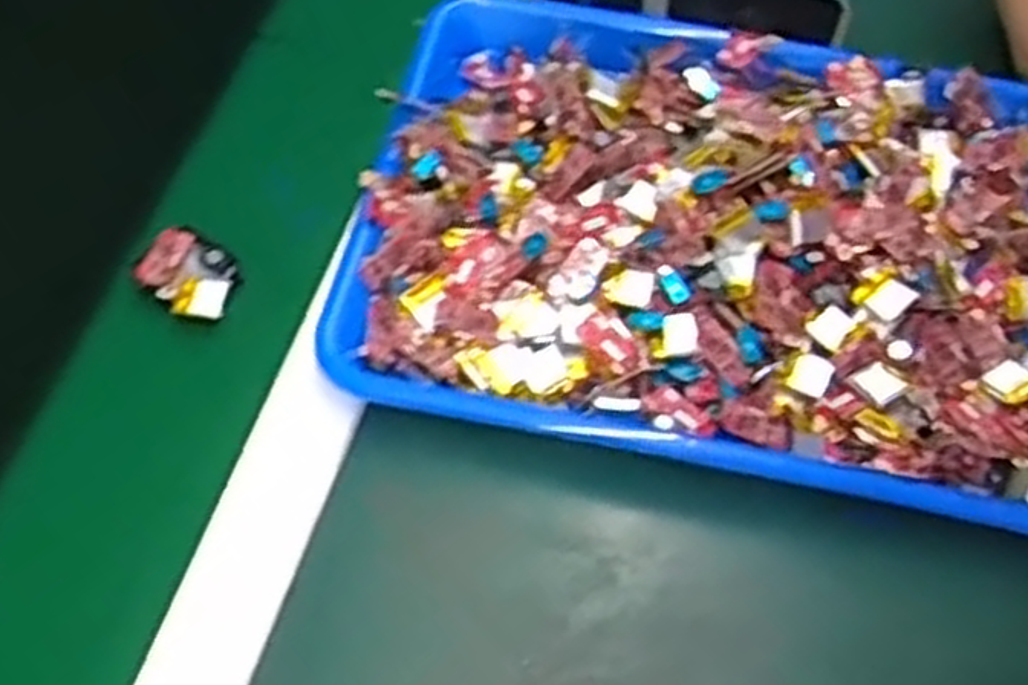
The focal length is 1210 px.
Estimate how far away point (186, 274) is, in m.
0.554
